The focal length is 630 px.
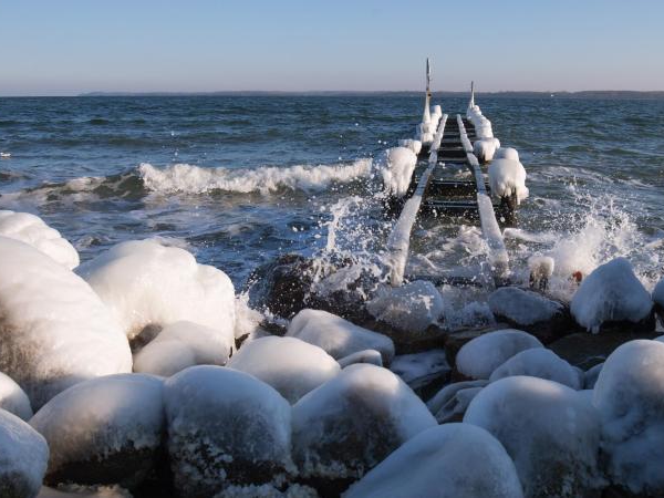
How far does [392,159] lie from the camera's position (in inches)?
344

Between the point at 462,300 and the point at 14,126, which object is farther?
the point at 14,126

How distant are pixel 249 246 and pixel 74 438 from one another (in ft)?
18.1

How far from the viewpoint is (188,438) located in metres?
1.80

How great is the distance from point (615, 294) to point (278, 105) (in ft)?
165

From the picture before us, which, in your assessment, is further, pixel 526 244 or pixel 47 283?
pixel 526 244

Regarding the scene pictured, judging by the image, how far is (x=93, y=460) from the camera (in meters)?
1.78

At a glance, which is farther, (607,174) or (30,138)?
(30,138)

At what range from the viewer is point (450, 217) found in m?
7.85

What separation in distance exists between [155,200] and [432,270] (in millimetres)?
6214

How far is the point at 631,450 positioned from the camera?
1836 millimetres

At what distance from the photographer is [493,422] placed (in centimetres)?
187

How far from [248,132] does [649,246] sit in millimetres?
18792

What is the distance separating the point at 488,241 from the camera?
17.2 feet

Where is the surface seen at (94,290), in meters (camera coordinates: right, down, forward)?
(-1.15, 0.20, 3.02)

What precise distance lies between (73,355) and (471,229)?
17.8ft

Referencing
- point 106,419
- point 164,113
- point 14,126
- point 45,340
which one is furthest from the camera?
point 164,113

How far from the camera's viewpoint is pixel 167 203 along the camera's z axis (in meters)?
10.3

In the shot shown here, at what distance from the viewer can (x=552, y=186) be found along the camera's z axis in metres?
11.1

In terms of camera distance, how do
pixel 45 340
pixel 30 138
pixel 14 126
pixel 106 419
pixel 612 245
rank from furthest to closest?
pixel 14 126 > pixel 30 138 > pixel 612 245 > pixel 45 340 > pixel 106 419

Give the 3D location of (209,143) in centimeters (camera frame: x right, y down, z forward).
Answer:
(-405, -350, 2076)

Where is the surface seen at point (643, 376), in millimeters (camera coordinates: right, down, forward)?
(928, 381, 1889)

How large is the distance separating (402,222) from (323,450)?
4.02 m
